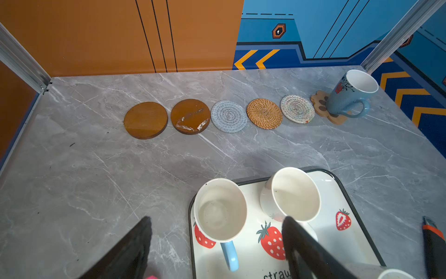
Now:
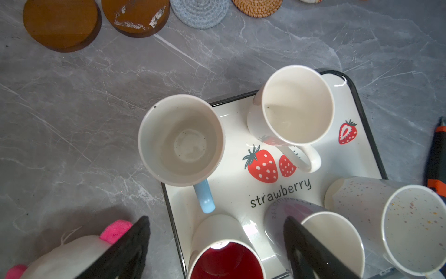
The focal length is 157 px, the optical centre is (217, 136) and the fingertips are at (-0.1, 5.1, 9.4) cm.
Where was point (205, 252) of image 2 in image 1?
out of view
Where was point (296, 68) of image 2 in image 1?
[294, 169]
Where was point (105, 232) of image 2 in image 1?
out of view
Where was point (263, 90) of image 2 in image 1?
[272, 179]
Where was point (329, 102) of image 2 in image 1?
[316, 193]
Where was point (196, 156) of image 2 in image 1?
[219, 225]
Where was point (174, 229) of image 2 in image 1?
out of view
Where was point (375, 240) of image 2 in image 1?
out of view
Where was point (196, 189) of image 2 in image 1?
[226, 247]
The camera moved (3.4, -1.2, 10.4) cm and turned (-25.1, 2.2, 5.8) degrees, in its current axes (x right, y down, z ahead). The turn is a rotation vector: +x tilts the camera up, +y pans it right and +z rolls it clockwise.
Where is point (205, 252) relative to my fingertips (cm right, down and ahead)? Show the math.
In image 1: out of view, so can't triangulate
Depth by eye ~ 23.4 cm
Right of the camera ~ -1.7 cm
Down from the camera ~ 16.2 cm
Offset = (right, down, depth) - fingertips = (-1.7, 16.2, 23.4) - (-0.1, 5.1, 9.4) = (-1.6, 11.1, 14.0) cm
If I closed now, would that point be between the fingertips? no
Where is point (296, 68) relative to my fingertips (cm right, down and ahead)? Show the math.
In image 1: (294, 169)
Lens distortion: small, but non-square pixels can throw off triangulation
Depth by eye ~ 17.1 cm
Right of the camera ~ 8.7 cm
Down from the camera ~ -7.0 cm
Offset = (right, down, depth) - fingertips = (8.7, -7.0, 17.1) - (-0.1, 5.1, 9.4) = (8.8, -12.1, 7.7) cm
If I closed now, would that point be between the fingertips? no
